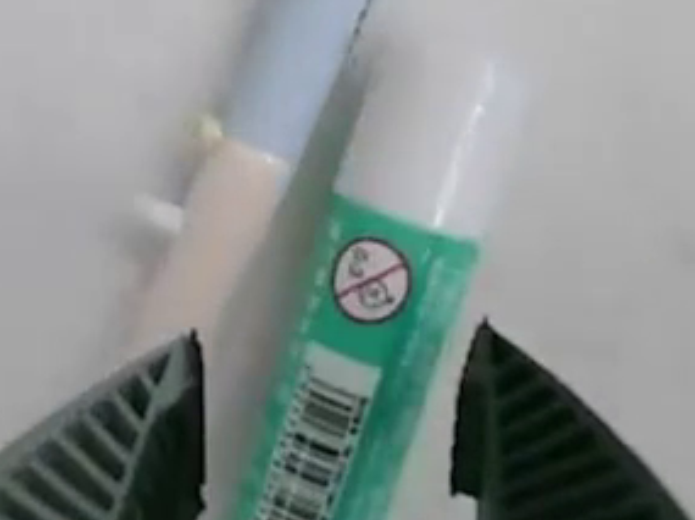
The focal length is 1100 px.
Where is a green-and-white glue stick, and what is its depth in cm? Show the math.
Pixel: (435, 133)
Edges: (302, 297), (441, 343)
Apparent size = √((441 - 302)² + (343 - 297)²) = 146 px
Actual size ≈ 1.8 cm
Depth = focal length × actual size / apparent size = 1100 × 1.8 / 146 = 13.6 cm
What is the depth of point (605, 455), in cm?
10.2
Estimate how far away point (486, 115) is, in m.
0.14
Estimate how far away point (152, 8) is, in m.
0.15
